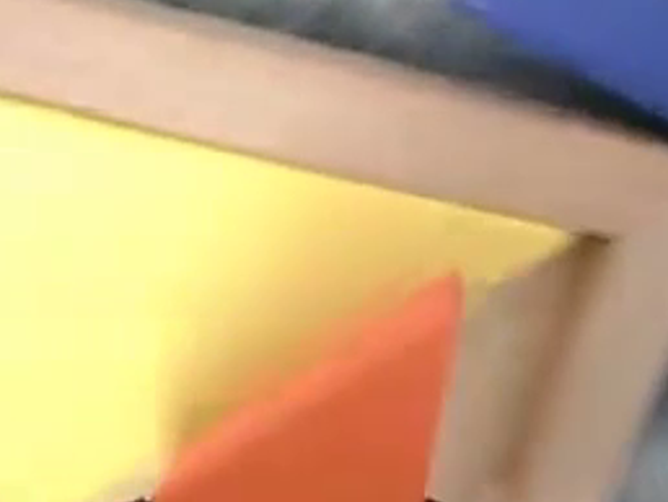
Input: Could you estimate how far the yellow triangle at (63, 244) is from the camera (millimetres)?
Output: 124 millimetres
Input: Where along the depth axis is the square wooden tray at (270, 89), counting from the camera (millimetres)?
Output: 118 millimetres
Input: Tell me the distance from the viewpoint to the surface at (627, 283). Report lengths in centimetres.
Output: 12.7 centimetres
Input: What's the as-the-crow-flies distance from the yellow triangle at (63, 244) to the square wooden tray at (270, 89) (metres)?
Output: 0.028 metres
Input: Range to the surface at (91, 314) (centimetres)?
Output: 12.7 centimetres
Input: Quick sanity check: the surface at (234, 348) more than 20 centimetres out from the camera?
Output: no
